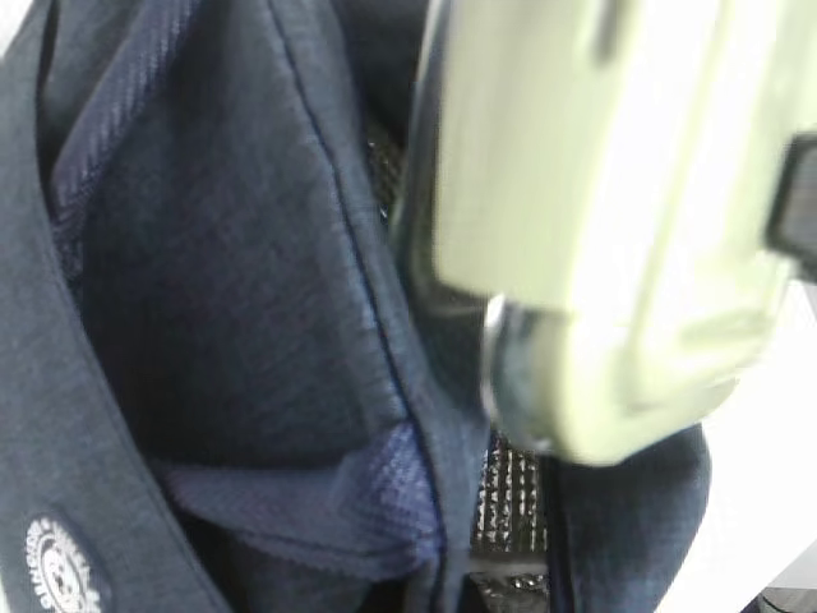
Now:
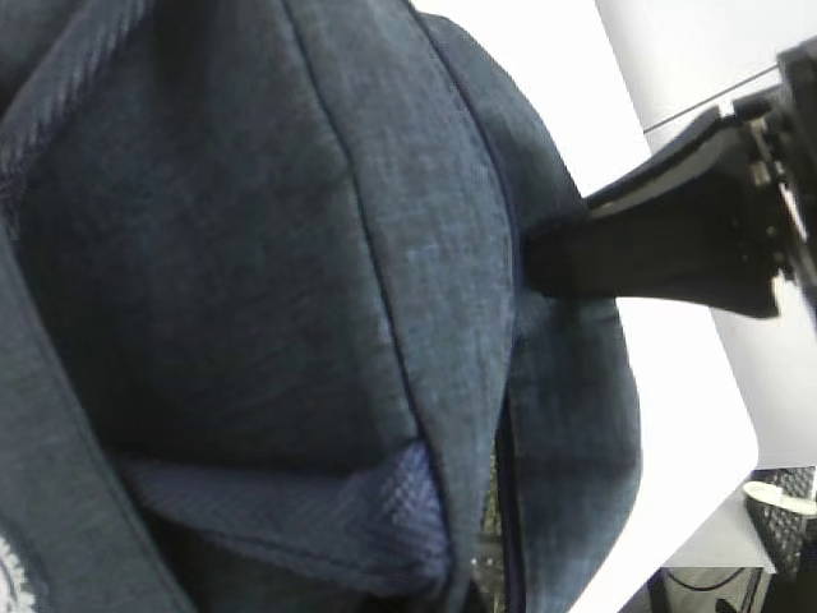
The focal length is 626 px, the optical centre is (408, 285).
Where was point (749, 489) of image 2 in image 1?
out of view
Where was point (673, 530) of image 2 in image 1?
[786, 537]
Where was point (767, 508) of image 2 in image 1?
out of view
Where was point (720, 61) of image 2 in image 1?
out of view
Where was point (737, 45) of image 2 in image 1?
out of view
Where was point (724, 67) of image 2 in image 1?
out of view
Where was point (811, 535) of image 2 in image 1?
out of view
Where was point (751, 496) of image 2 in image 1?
out of view
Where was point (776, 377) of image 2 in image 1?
out of view
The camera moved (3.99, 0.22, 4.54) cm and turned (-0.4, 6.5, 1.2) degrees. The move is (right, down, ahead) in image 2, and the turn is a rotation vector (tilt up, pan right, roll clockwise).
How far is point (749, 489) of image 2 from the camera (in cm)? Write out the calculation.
Match in image 1: out of view, so can't triangulate
Depth ≈ 74.9 cm
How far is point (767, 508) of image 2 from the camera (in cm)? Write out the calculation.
Match in image 1: out of view, so can't triangulate
Depth ≈ 76.8 cm
